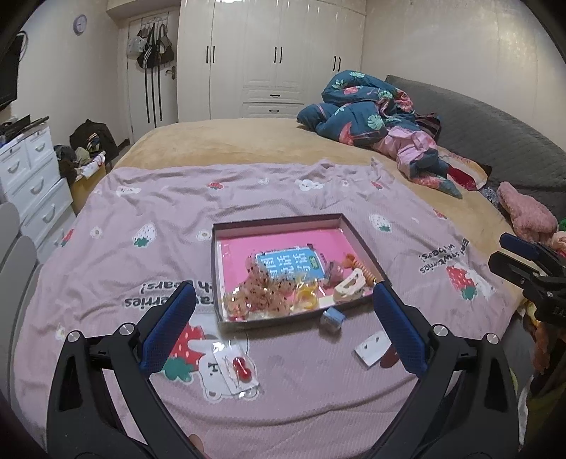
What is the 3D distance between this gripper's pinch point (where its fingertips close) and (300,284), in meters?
0.25

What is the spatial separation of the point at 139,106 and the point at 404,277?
3492 mm

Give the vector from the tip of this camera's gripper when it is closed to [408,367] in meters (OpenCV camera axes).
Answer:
(0.051, 0.022, -0.068)

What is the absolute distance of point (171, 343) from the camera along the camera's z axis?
0.08 meters

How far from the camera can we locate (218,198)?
55.2cm

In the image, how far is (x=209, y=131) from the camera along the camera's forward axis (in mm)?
1213

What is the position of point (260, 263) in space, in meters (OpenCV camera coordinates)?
(-0.038, 0.066, 0.376)

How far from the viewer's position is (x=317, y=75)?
2.29 metres

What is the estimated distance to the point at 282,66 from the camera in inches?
83.76

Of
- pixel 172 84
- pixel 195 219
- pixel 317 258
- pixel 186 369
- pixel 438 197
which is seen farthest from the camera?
pixel 172 84

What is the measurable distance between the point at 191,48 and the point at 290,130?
1.77 meters

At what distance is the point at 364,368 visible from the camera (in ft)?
0.84

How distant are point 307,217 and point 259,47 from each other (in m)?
2.51

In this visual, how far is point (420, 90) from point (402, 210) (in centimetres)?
175.4

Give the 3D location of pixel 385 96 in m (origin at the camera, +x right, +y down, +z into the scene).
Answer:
(0.628, -0.788, 1.055)

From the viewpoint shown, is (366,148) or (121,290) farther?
(366,148)

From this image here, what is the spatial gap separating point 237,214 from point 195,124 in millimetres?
1259

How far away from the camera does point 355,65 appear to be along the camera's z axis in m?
2.28

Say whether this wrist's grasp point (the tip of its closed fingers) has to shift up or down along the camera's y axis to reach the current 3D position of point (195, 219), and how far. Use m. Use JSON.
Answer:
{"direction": "up", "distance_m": 0.048}

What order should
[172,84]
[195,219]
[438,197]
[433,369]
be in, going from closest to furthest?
1. [433,369]
2. [195,219]
3. [438,197]
4. [172,84]

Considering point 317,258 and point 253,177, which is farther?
point 253,177

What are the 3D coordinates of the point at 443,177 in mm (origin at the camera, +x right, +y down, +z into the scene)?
(868, -256, 920)

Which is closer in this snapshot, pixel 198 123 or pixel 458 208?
pixel 458 208

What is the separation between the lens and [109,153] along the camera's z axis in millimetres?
1473

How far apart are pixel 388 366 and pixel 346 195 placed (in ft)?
1.63

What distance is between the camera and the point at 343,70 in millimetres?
2301

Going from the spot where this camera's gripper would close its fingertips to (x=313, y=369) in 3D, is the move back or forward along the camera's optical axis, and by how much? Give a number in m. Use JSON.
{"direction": "forward", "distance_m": 0.125}
